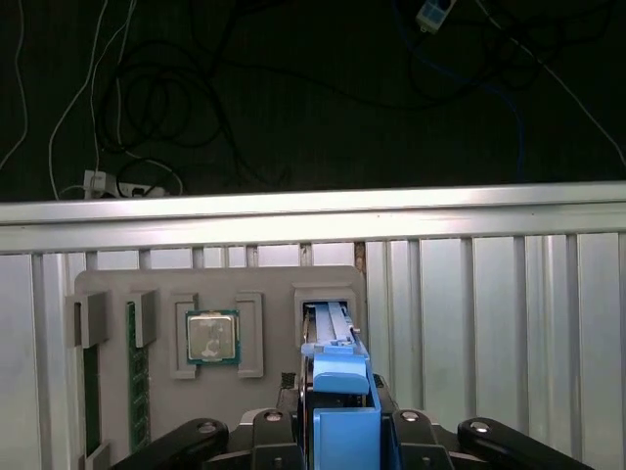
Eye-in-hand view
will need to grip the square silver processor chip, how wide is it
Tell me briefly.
roughly 3.6 centimetres

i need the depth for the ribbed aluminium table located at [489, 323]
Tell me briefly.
Estimated at 28.9 centimetres.

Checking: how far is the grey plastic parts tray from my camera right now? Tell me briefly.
Somewhere near 27.8 centimetres.

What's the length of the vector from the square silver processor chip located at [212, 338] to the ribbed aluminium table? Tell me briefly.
About 20.3 centimetres, straight-line.

